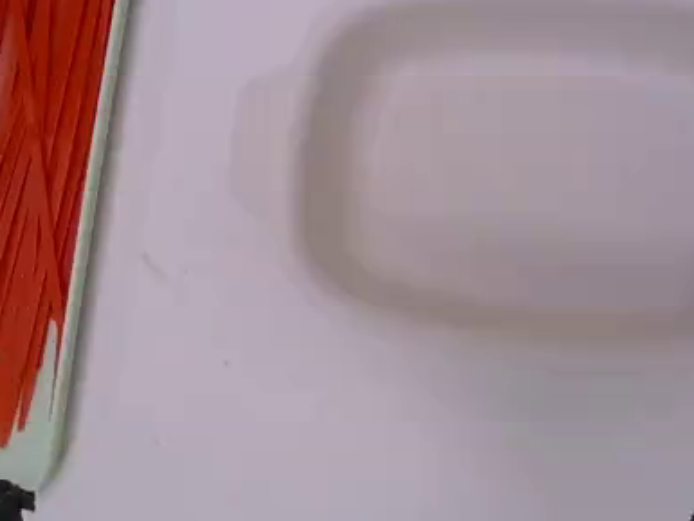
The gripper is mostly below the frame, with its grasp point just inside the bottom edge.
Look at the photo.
1. How much approach distance remains between the fingertips and the dish seen at (556, 17)?
22.9 centimetres.
2. To have my jaws aim straight at the dish seen at (556, 17), which way in my camera view: up or down?
Up.
3. How far left or right should I steer the arm to line up with the dish seen at (556, 17)?
Right 7.8 centimetres.
